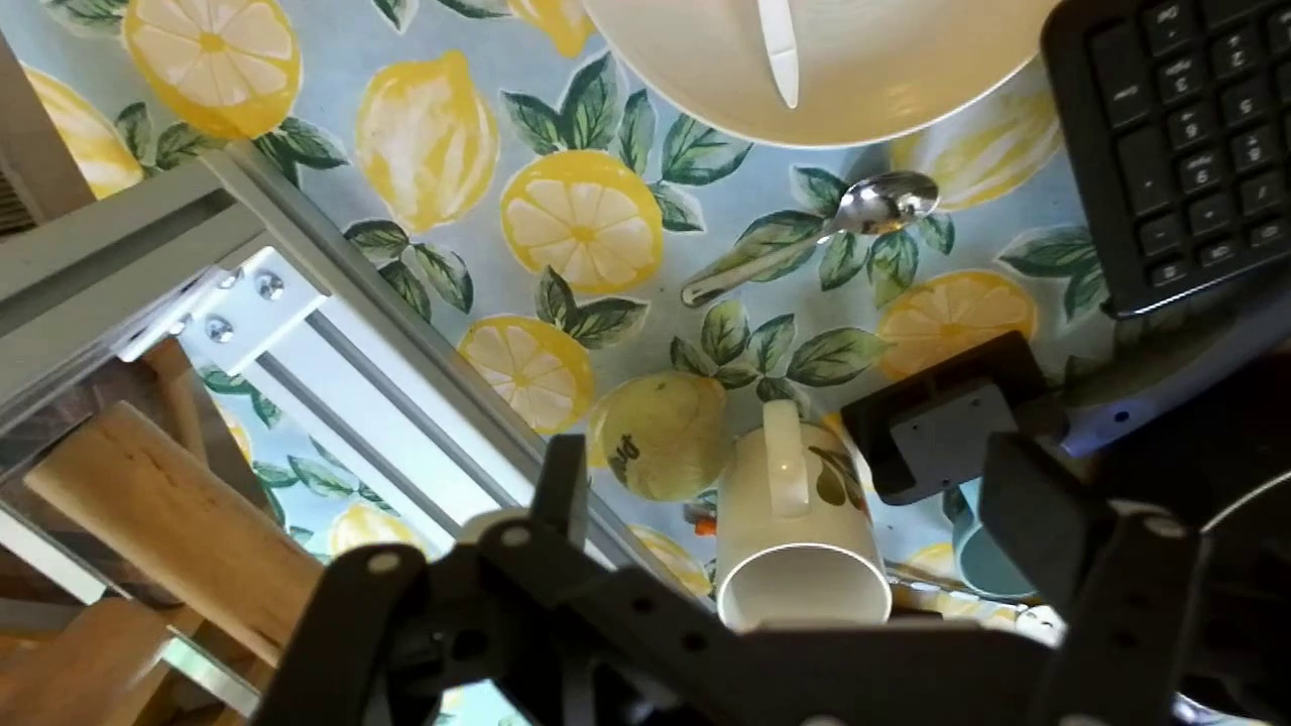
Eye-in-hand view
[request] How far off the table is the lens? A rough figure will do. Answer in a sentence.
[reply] The camera is 34cm above the table.
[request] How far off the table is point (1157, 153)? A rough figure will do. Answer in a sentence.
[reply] Measured up from the table, point (1157, 153) is at 4cm.
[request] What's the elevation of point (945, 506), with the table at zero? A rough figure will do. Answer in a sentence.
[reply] Relative to the table, the height of point (945, 506) is 0cm.
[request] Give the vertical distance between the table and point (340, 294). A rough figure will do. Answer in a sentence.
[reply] Relative to the table, the height of point (340, 294) is 4cm.
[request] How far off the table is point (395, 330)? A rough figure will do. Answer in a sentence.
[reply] Point (395, 330) is 3cm above the table.
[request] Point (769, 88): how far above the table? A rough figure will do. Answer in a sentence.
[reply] Measured up from the table, point (769, 88) is at 2cm.
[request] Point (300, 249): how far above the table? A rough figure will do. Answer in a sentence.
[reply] Relative to the table, the height of point (300, 249) is 4cm.
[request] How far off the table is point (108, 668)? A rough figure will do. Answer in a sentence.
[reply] Measured up from the table, point (108, 668) is at 21cm.
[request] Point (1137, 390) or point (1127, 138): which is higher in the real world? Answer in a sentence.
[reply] Of point (1137, 390) and point (1127, 138), point (1127, 138) is higher.
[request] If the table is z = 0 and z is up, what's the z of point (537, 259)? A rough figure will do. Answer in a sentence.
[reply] Measured up from the table, point (537, 259) is at 0cm.
